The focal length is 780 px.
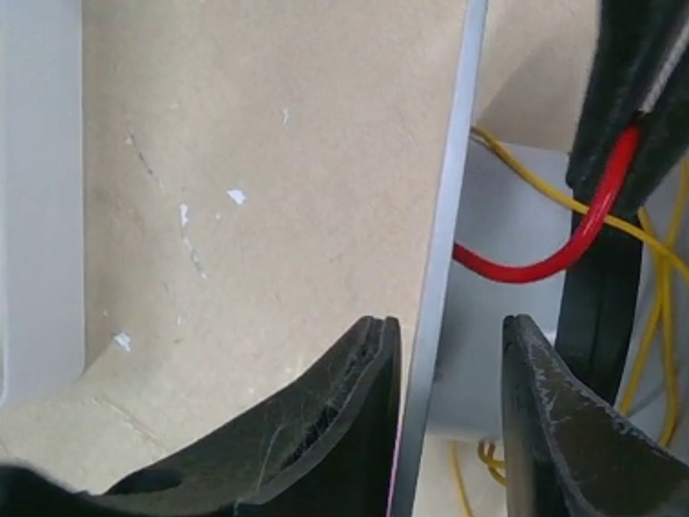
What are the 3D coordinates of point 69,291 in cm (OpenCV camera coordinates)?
(-10.1, 1.1, 31.7)

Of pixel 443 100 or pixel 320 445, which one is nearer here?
pixel 320 445

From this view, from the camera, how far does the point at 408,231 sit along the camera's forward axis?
1.034ft

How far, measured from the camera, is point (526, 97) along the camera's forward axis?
1.015 ft

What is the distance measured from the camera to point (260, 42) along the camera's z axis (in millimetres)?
321

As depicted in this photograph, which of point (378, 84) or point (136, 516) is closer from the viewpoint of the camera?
point (136, 516)

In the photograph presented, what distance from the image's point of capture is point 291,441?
0.294 ft

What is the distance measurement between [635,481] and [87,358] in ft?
0.942

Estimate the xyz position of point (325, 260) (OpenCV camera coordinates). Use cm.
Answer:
(-0.6, 0.0, 31.9)

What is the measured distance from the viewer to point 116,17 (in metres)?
0.327

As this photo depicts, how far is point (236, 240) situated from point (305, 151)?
0.146 feet

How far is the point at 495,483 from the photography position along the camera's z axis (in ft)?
1.021

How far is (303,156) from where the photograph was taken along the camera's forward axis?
31.9cm

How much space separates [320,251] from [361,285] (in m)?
0.022

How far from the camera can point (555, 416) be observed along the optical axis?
9.2 cm

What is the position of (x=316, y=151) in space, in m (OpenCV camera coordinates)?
(-0.010, -0.043, 0.319)

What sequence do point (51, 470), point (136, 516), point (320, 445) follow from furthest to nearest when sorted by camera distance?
point (51, 470)
point (320, 445)
point (136, 516)

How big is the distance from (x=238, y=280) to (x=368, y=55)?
0.342 ft

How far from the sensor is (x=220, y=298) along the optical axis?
324 millimetres

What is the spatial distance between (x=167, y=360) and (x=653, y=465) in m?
0.269

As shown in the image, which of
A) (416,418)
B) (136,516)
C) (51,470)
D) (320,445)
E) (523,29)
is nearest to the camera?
(136,516)

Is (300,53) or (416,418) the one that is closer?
(416,418)

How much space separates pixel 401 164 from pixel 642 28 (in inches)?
8.58
